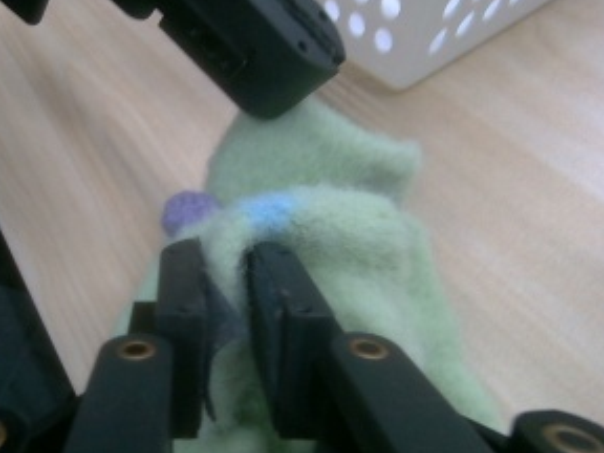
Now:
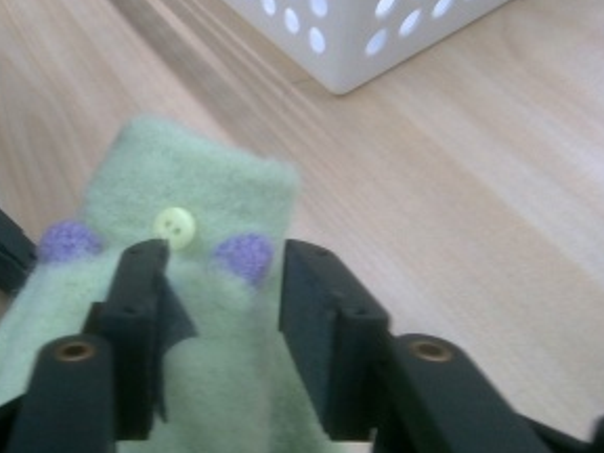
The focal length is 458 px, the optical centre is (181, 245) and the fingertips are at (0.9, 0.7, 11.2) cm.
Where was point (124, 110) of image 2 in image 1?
[196, 109]
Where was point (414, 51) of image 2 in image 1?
[463, 51]
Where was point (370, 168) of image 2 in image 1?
[438, 153]
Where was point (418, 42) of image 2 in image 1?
[469, 42]
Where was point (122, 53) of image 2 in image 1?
[186, 59]
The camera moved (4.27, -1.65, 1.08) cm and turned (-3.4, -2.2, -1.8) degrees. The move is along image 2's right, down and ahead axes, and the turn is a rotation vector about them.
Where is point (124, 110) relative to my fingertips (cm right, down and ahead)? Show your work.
In image 1: (196, 109)
Lens distortion: small
With the camera's turn undone = (196, 109) rotated by (3.4, 2.2, 1.8) degrees = (219, 79)
Parallax in x = 219 - 124 = 95 px
Pixels from centre = 219 - 181 = 38 px
Depth = (focal length * move right - pixels from centre * move ahead) / parallax = (458 * 4.27 - 38 * 1.08) / 95 = (1955.66 - 41.04) / 95 = 1914.62 / 95 = 20.2 cm
Right of the camera = (x - centre x) * depth / focal length = (124 - 181) * 20.2 / 458 = -2.5 cm
Down from the camera = (y - centre y) * depth / focal length = (110 - 245) * 20.2 / 458 = -6.0 cm
From the fingertips = (right, down, depth) - fingertips = (-2.5, -6.0, 20.2) - (0.9, 0.7, 11.2) = (-3.4, -6.7, 9.0) cm
If I closed now, would that point be between the fingertips? no
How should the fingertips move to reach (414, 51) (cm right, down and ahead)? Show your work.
In image 1: (463, 51)
Lens distortion: small
With the camera's turn undone = (463, 51) rotated by (3.4, 2.2, 1.8) degrees = (503, 22)
Parallax in x = 503 - 414 = 89 px
Pixels from centre = 503 - 181 = 322 px
Depth = (focal length * move right - pixels from centre * move ahead) / parallax = (458 * 4.27 - 322 * 1.08) / 89 = (1955.66 - 347.76) / 89 = 1607.9 / 89 = 18.1 cm
Right of the camera = (x - centre x) * depth / focal length = (414 - 181) * 18.1 / 458 = 9.2 cm
Down from the camera = (y - centre y) * depth / focal length = (51 - 245) * 18.1 / 458 = -7.7 cm
From the fingertips = (right, down, depth) - fingertips = (9.2, -7.7, 18.1) - (0.9, 0.7, 11.2) = (8.3, -8.4, 6.9) cm
If I closed now, would that point be between the fingertips? no
